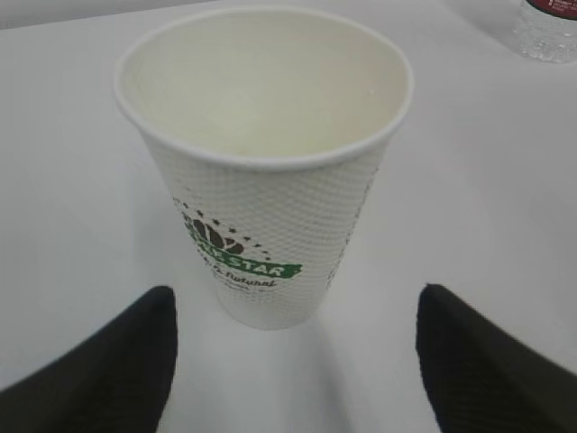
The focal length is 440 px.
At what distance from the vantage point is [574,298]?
8.56 inches

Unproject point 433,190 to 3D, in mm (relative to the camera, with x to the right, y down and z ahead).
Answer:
(86, -6, 266)

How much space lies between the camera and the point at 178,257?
23.3 centimetres

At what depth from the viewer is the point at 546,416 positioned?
0.208 feet

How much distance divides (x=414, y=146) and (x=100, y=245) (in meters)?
0.200

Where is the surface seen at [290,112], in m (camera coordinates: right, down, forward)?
(0.001, -0.038, 0.189)

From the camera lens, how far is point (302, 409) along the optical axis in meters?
0.183

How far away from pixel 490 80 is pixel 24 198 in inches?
13.12

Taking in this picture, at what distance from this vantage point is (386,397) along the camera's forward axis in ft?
0.611

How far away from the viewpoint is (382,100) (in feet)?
0.487

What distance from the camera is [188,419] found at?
18.1 centimetres

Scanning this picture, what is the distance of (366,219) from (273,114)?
9.2 cm

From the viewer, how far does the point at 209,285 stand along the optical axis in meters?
0.222

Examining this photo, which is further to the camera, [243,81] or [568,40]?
[568,40]

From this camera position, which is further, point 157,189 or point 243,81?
point 157,189

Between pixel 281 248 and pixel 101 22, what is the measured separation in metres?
0.356

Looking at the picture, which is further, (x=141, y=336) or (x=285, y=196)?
(x=285, y=196)

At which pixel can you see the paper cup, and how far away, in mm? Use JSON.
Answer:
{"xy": [268, 170], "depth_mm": 111}
